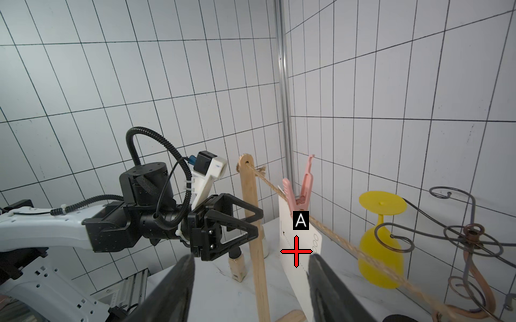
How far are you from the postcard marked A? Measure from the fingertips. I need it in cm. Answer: ~17.5 cm.
